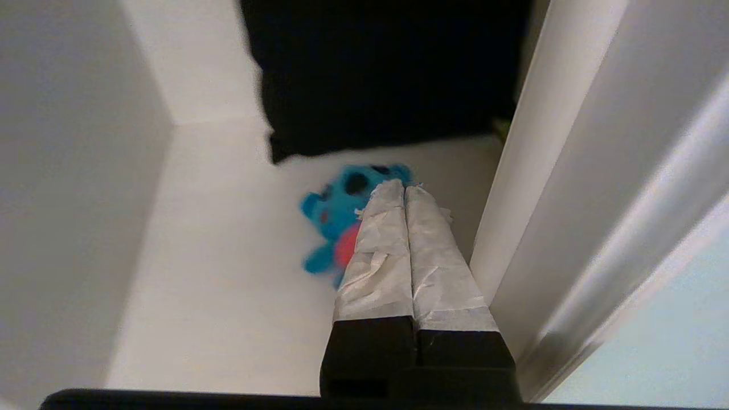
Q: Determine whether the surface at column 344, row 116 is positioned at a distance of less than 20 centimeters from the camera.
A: No.
